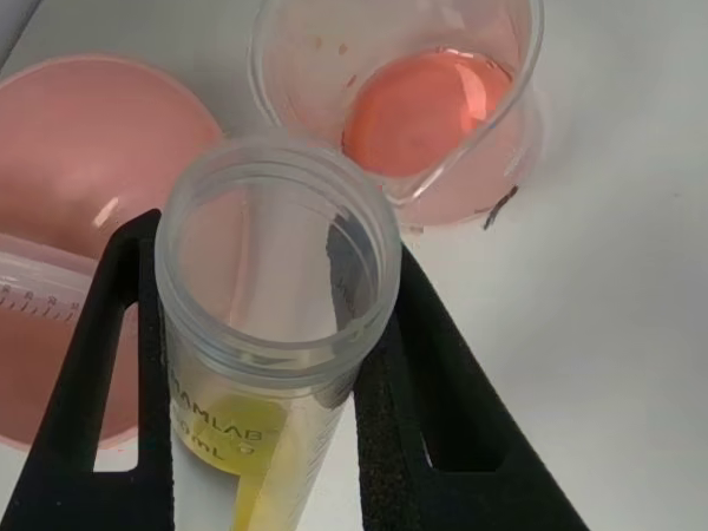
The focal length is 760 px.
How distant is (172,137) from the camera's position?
292mm

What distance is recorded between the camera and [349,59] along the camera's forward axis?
30.2 centimetres

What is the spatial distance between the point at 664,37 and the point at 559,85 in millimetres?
38

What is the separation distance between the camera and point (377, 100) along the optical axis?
0.33m

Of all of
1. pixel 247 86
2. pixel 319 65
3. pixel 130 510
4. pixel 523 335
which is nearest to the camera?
pixel 130 510

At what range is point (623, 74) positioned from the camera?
0.31 meters

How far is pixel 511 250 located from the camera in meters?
0.31

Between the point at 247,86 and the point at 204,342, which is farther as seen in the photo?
the point at 247,86

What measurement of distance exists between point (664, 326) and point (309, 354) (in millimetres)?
230

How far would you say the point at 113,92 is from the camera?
28.6 centimetres

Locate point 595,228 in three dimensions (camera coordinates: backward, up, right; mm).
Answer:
(-307, 14, 86)

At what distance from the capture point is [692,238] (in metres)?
0.30

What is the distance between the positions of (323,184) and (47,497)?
6.0 cm

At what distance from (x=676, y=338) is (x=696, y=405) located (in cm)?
2.4

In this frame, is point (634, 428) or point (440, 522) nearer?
point (440, 522)

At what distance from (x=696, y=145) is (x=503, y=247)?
0.242 ft

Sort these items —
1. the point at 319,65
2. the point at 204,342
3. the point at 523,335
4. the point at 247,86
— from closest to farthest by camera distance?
the point at 204,342 → the point at 319,65 → the point at 523,335 → the point at 247,86

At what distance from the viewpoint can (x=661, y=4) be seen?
0.31 metres

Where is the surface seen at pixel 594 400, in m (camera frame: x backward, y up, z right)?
(-0.300, -0.049, 0.084)

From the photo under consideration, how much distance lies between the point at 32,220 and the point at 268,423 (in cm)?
25.8

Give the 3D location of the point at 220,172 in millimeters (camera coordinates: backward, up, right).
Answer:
(-110, 14, -20)

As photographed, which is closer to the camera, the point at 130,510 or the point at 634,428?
the point at 130,510

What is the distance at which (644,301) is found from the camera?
0.30 meters
